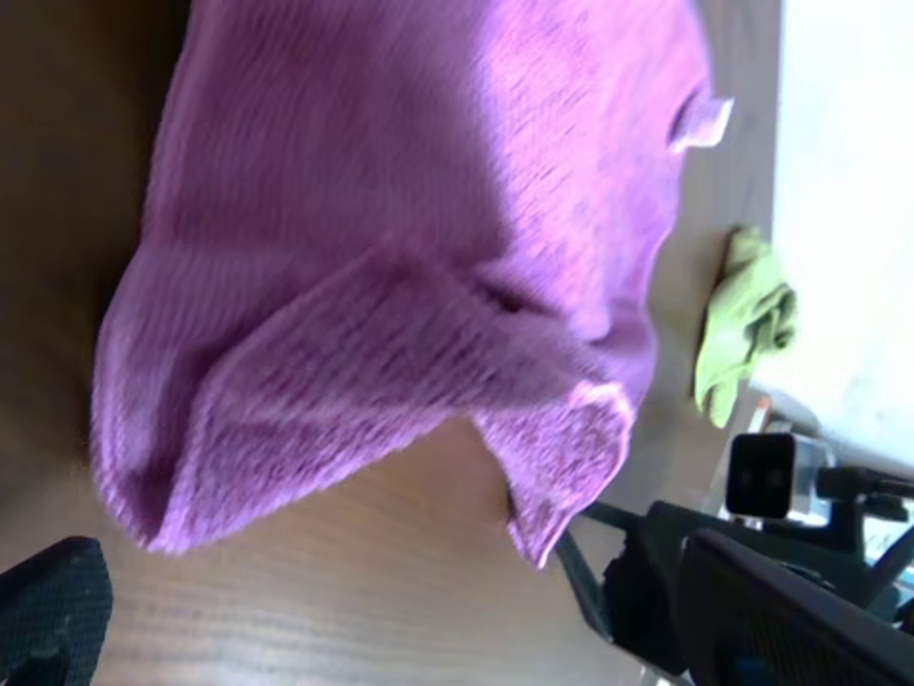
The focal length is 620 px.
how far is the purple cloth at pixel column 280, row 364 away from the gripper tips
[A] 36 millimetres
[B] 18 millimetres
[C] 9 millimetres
A
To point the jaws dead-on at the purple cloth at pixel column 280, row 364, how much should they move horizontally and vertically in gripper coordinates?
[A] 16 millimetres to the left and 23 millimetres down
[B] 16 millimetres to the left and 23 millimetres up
B
